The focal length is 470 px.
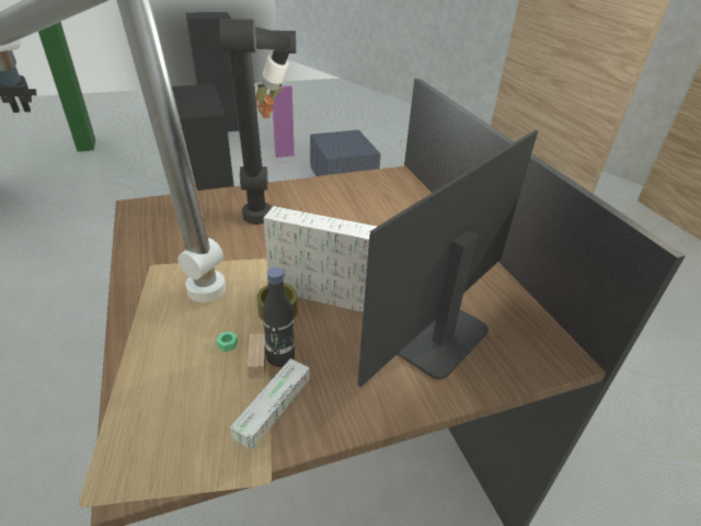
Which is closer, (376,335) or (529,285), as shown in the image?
(376,335)

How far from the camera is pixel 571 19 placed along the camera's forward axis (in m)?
2.116

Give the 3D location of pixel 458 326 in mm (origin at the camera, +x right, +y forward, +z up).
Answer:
(252, 1107, -147)

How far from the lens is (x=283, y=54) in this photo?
1595mm

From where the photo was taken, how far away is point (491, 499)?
1.604 meters

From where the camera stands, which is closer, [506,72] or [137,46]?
[137,46]

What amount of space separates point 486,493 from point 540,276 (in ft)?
2.895

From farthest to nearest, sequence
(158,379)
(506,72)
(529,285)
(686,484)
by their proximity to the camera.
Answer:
(506,72)
(686,484)
(529,285)
(158,379)

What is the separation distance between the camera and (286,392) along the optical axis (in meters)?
0.906

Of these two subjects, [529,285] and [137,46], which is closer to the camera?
[137,46]

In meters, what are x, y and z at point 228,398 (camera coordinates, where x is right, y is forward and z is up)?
(-0.240, 0.932, -0.266)

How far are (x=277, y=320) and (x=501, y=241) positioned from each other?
1.906 ft

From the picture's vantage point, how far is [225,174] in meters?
2.300

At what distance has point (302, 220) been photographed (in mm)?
1062

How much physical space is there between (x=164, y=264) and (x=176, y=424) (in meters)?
0.509

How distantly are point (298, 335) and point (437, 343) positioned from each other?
1.027ft

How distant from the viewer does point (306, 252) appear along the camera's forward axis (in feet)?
3.567

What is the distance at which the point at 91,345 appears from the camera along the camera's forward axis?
2.093 meters

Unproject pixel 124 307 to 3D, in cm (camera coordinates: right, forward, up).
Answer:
(-53.6, 112.4, -10.5)

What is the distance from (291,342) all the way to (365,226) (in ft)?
0.982

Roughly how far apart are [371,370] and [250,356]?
26.0 cm

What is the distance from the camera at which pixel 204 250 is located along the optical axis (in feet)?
3.563

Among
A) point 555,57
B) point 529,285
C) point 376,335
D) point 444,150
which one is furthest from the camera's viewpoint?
point 555,57
